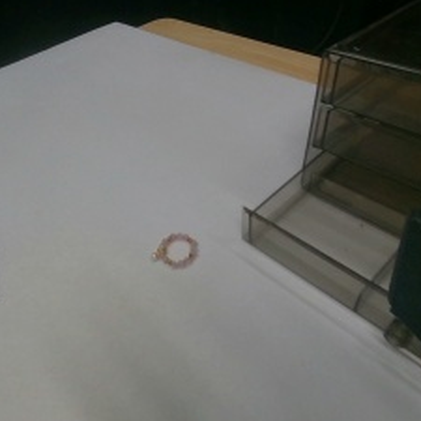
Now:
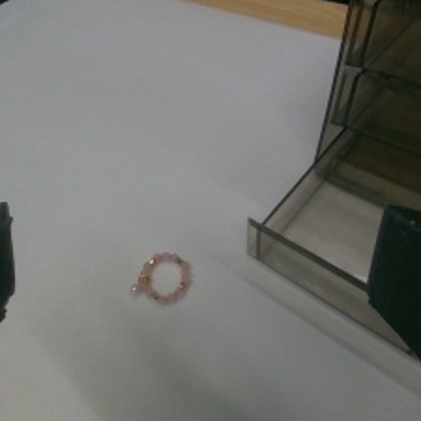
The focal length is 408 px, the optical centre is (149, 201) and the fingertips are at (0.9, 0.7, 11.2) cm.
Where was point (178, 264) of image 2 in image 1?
[188, 242]
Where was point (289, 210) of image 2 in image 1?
[276, 210]
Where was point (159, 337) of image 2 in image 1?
[170, 290]
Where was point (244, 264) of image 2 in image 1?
[239, 246]
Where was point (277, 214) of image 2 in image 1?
[266, 207]
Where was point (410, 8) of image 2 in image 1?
[371, 67]
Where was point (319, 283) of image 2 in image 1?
[302, 265]
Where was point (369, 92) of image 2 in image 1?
[344, 125]
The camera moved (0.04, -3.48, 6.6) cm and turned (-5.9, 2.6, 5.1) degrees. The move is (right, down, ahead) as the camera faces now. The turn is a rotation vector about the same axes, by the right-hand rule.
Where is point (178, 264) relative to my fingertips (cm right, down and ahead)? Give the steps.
Same point in image 1: (188, 242)
Lens distortion: small
Without the rotation = (188, 242) rotated by (5.9, -2.6, -5.1) degrees = (171, 197)
Shift in y = 197 − 264 = -67 px
Pixels from centre = 197 − 201 = -4 px
Depth = (focal length × move down − pixels from centre × move ahead) ÷ shift = (408 × (-3.48) − (-4) × 6.6) ÷ (-67) = (-1419.84 − (-26.4)) ÷ (-67) = -1393.44 ÷ (-67) = 20.8 cm
Right of the camera = (x − centre x) × depth ÷ focal length = (178 − 149) × 20.8 ÷ 408 = 1.5 cm
Down from the camera = (y − centre y) × depth ÷ focal length = (264 − 201) × 20.8 ÷ 408 = 3.2 cm
From the fingertips = (right, down, depth) − fingertips = (1.5, 3.2, 20.8) − (0.9, 0.7, 11.2) = (0.6, 2.5, 9.6) cm
Between the fingers? no
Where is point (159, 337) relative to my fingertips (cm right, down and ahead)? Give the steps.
Same point in image 1: (170, 290)
Lens distortion: small
Without the rotation = (170, 290) rotated by (5.9, -2.6, -5.1) degrees = (157, 245)
Shift in y = 245 − 337 = -92 px
Pixels from centre = 245 − 201 = 44 px
Depth = (focal length × move down − pixels from centre × move ahead) ÷ shift = (408 × (-3.48) − 44 × 6.6) ÷ (-92) = (-1419.84 − 290.4) ÷ (-92) = -1710.24 ÷ (-92) = 18.6 cm
Right of the camera = (x − centre x) × depth ÷ focal length = (159 − 149) × 18.6 ÷ 408 = 0.5 cm
Down from the camera = (y − centre y) × depth ÷ focal length = (337 − 201) × 18.6 ÷ 408 = 6.2 cm
From the fingertips = (right, down, depth) − fingertips = (0.5, 6.2, 18.6) − (0.9, 0.7, 11.2) = (-0.4, 5.5, 7.4) cm
Between the fingers? no
